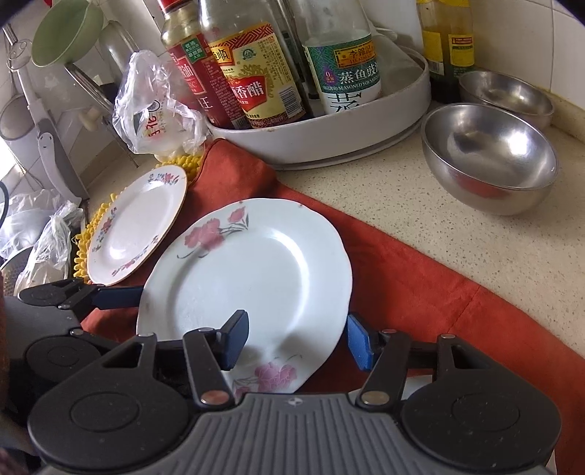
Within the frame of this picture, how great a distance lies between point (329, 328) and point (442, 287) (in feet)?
0.255

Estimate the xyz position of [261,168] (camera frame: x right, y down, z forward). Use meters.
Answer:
(-0.030, -0.079, 0.247)

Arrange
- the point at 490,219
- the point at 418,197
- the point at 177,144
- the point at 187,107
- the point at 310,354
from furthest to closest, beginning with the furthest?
the point at 177,144
the point at 187,107
the point at 418,197
the point at 490,219
the point at 310,354

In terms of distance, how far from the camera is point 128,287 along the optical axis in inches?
7.98

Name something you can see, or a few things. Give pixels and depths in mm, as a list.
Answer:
- speckled counter [457, 238]: 176 mm

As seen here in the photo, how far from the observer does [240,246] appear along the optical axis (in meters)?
0.221

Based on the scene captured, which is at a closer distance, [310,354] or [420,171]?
[310,354]

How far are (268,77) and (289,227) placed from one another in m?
0.132

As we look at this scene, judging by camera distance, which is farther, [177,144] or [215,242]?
[177,144]

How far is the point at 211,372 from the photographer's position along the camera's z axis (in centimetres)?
6.6

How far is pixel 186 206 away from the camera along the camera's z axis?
266 millimetres

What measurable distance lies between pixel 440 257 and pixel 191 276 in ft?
0.647

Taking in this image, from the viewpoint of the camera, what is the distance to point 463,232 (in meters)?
0.176

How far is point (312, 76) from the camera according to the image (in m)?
0.211

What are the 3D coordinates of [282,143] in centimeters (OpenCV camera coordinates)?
(-1.0, -10.0, 23.7)

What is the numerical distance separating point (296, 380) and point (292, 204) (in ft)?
0.445

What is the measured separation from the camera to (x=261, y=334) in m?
0.172

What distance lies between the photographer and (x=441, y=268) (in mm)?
163
